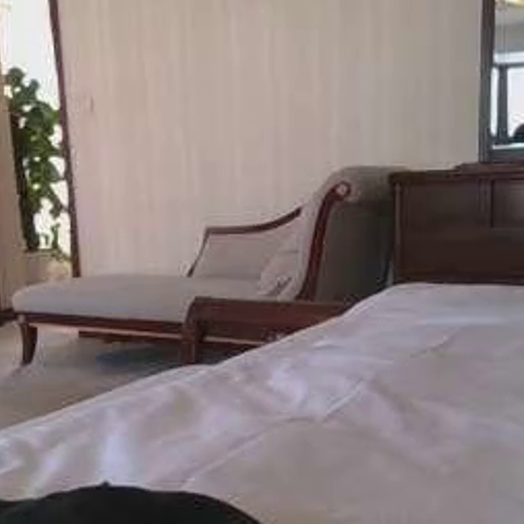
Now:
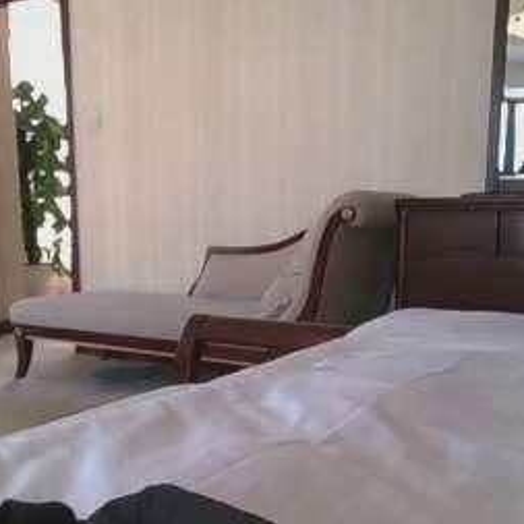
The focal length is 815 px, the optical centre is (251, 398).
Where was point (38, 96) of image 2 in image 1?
[29, 82]
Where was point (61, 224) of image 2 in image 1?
[57, 210]
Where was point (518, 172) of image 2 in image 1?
[511, 140]
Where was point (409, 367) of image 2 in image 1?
[406, 343]
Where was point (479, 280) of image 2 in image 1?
[475, 251]
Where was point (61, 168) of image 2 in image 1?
[55, 154]
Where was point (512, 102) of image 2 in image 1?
[503, 67]
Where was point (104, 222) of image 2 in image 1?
[102, 206]
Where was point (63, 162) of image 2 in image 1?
[57, 148]
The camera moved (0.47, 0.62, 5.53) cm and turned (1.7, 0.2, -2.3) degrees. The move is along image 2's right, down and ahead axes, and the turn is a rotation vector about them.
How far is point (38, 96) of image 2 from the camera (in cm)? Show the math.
Match in image 1: (29, 82)
Lens distortion: small
Without the rotation = (29, 82) rotated by (-1.7, -0.2, 2.3) degrees = (41, 101)
Parallax in y = 101 - 96 = 5 px, too small to triangulate
Estimated depth ≈ 478.2 cm
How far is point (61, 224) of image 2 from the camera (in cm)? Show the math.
Match in image 1: (57, 210)
Lens distortion: small
Without the rotation = (57, 210) rotated by (-1.7, -0.2, 2.3) degrees = (62, 228)
Parallax in y = 228 - 224 = 4 px, too small to triangulate
Estimated depth ≈ 500.8 cm
